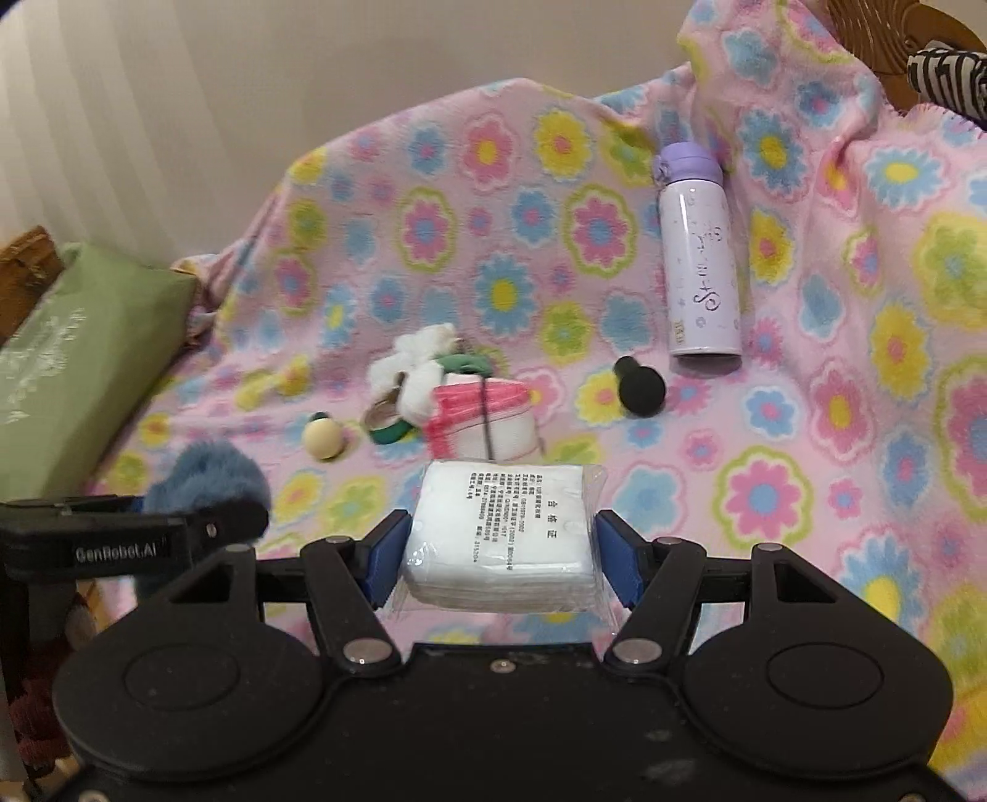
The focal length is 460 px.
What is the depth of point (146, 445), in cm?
44.2
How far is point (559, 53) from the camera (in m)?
0.344
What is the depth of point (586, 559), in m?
0.117
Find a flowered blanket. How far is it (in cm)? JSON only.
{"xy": [498, 210], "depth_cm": 39.2}
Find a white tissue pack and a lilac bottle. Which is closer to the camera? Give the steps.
White tissue pack: pixel (501, 538), depth ≈ 12.2 cm
Lilac bottle: pixel (701, 274), depth ≈ 32.7 cm
Comparison: 12.2 < 32.7
Answer: white tissue pack
